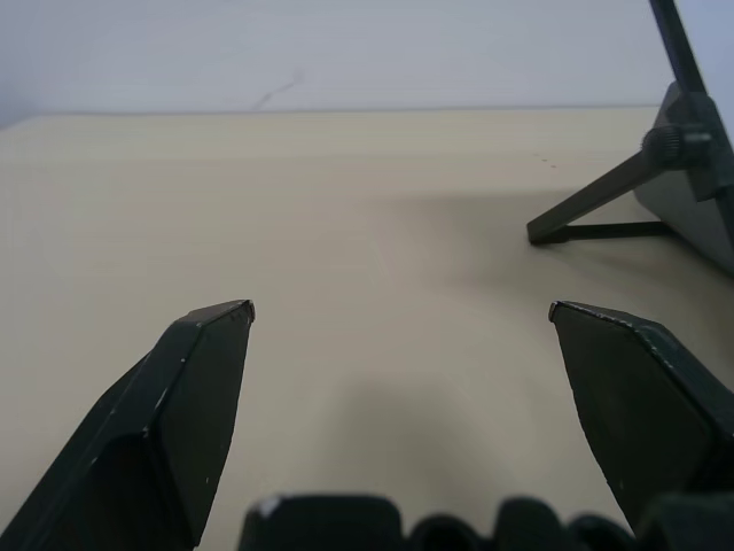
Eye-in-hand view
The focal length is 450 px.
the spot at pixel column 661, row 139 depth value: 14.3 cm
camera-to-spot at pixel column 616, row 401 distance: 7.7 cm
the spot at pixel column 709, row 28 distance from lens: 15.0 cm
the spot at pixel column 193, row 496 depth value: 6.7 cm
the spot at pixel column 309, row 72 observed depth: 51.8 cm
the spot at pixel column 176, row 522 → the spot at pixel column 709, row 28 length: 20.4 cm
viewer distance to the spot at pixel column 618, row 372: 7.7 cm
